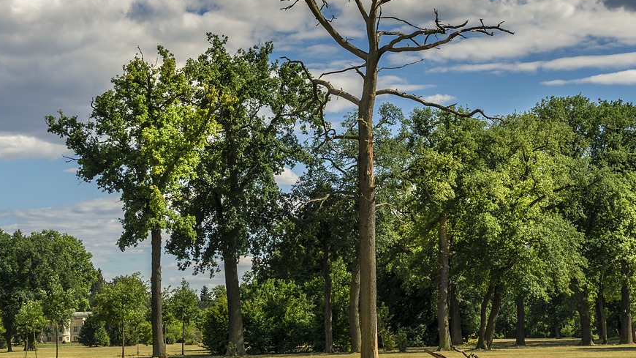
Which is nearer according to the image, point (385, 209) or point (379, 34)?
point (379, 34)

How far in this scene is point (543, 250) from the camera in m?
42.5

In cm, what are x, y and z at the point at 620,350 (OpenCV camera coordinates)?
(1716, 972, 4429)

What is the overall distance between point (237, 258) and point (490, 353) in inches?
572

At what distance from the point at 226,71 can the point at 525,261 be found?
19.4m

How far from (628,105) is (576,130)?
14.4 feet

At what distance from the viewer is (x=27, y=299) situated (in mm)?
80024

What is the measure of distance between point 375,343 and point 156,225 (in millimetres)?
18721

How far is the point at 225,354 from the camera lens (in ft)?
164

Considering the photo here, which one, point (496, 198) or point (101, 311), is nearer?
point (496, 198)

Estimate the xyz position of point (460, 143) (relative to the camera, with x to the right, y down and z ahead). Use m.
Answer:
(8.70, -2.18, 47.60)

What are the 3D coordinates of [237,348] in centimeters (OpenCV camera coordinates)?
(-459, 964, 4599)

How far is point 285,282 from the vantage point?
55645 millimetres

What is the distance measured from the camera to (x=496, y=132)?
48.3 meters

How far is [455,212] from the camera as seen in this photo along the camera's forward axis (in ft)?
142

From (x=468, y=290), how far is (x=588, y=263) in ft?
25.4

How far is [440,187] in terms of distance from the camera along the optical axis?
37.4 metres

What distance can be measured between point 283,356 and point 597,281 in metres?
20.9

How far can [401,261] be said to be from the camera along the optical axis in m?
48.3

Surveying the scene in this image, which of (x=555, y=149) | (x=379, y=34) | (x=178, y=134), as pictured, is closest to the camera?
(x=379, y=34)

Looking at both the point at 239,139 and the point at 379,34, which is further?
the point at 239,139

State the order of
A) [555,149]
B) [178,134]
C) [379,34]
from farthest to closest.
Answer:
[555,149]
[178,134]
[379,34]

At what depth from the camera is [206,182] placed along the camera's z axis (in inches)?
1706
